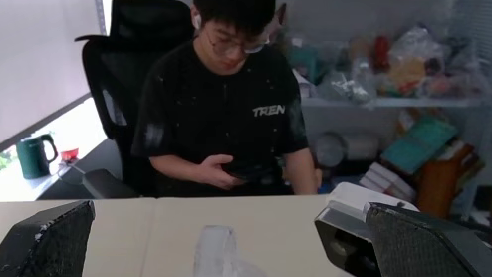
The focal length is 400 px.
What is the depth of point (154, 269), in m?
0.541
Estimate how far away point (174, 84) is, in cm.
99.0
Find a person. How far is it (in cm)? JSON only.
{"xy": [225, 106], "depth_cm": 101.1}
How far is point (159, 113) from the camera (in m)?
1.012
